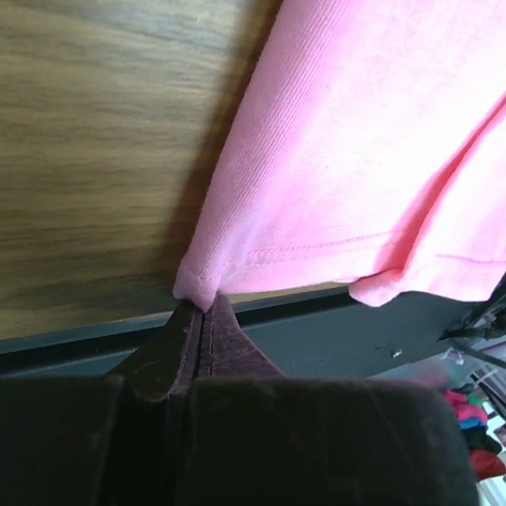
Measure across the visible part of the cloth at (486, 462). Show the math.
True size: about 4.9 cm
Edge pixels: (483, 449), (490, 477)
Size in pixels = sqrt((490 - 483)^2 + (477 - 449)^2) = 29 px
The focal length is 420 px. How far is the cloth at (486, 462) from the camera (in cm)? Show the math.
Depth = focal length * true size / size in pixels = 420 * 4.9 / 29 = 71.0 cm
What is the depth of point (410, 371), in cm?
43.9
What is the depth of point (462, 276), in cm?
21.9
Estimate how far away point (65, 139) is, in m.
0.084
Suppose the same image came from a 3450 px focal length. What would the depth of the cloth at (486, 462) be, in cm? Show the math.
Depth = focal length * true size / size in pixels = 3450 * 4.9 / 29 = 582.9 cm
